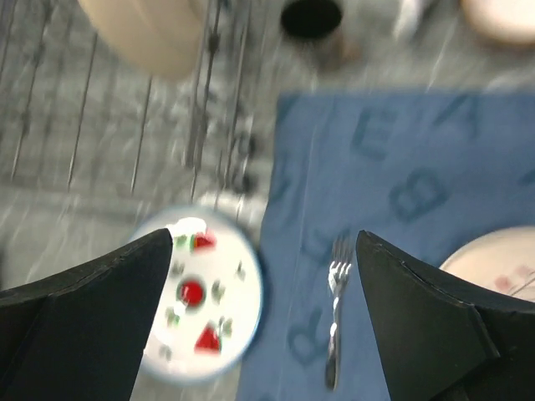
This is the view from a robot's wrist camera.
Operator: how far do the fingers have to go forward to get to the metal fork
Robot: About 11.3 cm.
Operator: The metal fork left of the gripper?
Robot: No.
